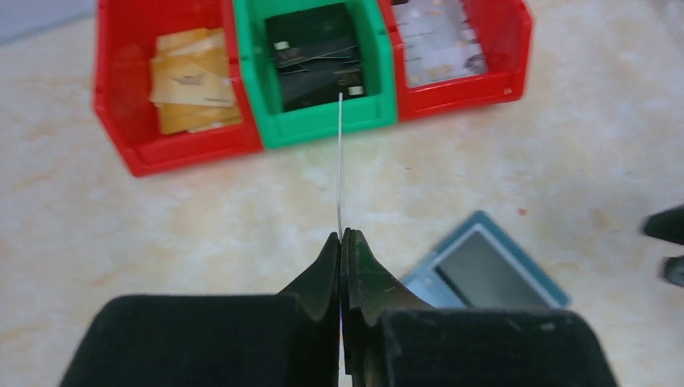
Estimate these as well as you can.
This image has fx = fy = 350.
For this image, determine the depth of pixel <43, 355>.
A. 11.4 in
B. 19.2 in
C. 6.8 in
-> A
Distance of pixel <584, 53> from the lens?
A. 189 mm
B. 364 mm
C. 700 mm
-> B
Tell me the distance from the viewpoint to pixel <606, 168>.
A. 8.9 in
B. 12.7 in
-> B
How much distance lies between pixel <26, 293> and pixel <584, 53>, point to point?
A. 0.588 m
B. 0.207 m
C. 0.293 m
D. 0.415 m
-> A
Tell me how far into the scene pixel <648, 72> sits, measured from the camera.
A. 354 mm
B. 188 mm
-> A
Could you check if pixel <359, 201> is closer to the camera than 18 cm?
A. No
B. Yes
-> A
